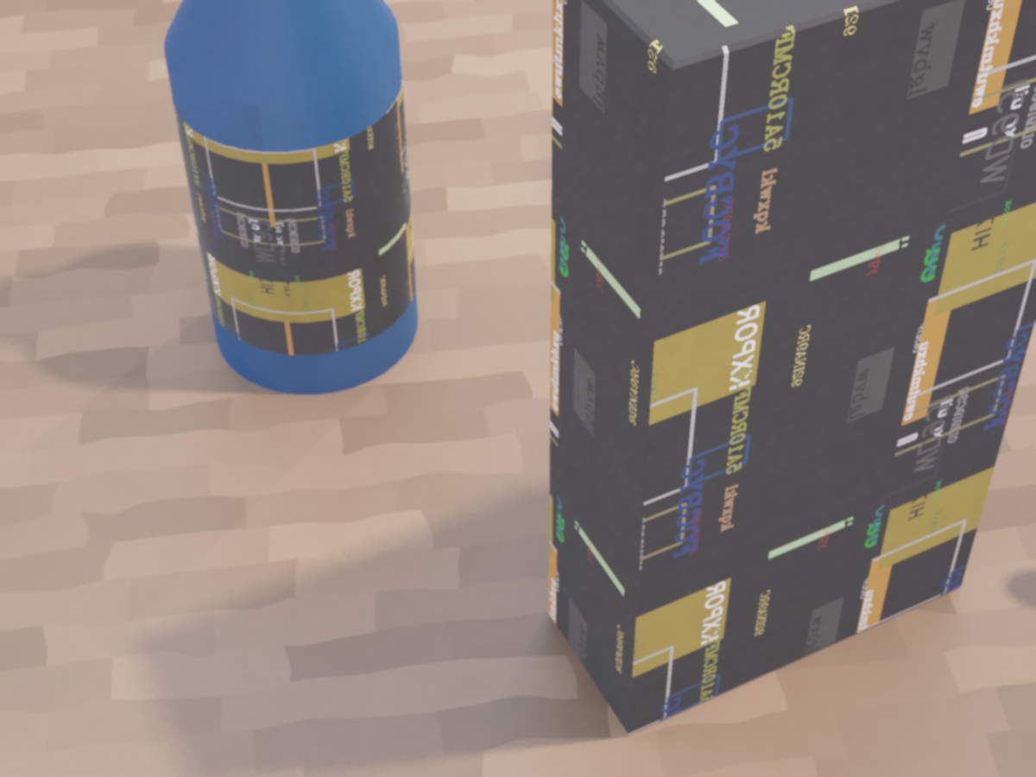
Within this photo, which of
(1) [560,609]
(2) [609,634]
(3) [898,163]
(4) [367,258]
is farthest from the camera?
(4) [367,258]

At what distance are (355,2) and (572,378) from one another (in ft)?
0.389

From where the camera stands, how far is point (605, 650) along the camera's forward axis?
14.82 inches

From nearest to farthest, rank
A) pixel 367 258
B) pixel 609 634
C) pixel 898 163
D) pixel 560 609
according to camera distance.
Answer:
pixel 898 163 → pixel 609 634 → pixel 560 609 → pixel 367 258

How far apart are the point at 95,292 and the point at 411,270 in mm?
99

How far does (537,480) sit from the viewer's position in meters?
0.438

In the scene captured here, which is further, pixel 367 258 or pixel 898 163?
pixel 367 258

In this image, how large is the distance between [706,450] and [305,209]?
0.456ft

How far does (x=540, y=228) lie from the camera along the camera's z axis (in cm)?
51.1

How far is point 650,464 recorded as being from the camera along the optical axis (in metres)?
0.319

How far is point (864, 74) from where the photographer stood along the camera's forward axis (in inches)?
10.91

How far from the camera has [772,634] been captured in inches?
15.07

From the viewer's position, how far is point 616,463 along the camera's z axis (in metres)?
0.332

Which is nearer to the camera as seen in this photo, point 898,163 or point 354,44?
point 898,163

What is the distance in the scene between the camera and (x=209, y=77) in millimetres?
396

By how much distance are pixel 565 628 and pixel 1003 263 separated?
0.441 ft

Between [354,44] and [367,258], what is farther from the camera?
[367,258]

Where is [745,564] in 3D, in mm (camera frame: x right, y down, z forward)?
(48, 37, 358)

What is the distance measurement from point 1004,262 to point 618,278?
0.271 feet

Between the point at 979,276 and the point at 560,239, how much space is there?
8.3 centimetres

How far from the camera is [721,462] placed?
1.081ft

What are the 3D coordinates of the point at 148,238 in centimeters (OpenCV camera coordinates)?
(-11.1, -4.5, 50.9)

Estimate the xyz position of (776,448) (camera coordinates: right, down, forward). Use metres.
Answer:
(0.051, 0.012, 0.335)
